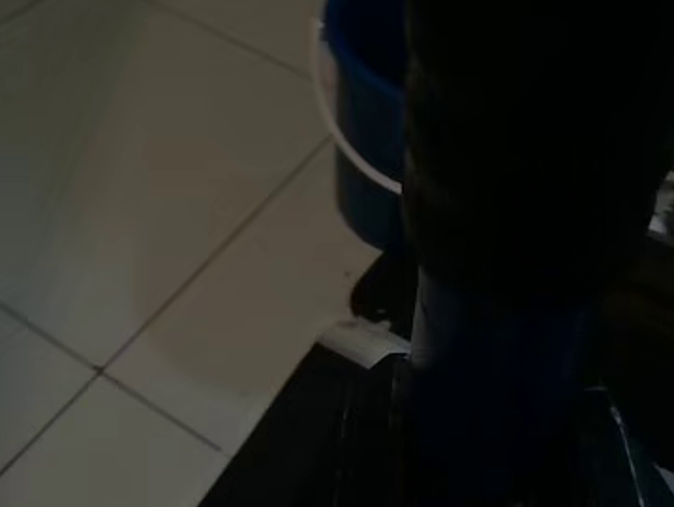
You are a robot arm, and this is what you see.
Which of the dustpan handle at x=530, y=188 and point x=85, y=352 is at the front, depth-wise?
Pretty sure it's the dustpan handle at x=530, y=188.
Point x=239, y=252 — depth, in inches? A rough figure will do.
It's about 39 in away.
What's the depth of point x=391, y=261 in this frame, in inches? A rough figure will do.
That's 39 in.
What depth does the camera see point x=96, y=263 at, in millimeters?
Looks like 959 mm.
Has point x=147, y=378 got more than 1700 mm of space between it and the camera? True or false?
False
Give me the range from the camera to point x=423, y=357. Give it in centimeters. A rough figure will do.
Roughly 8 cm from the viewpoint.
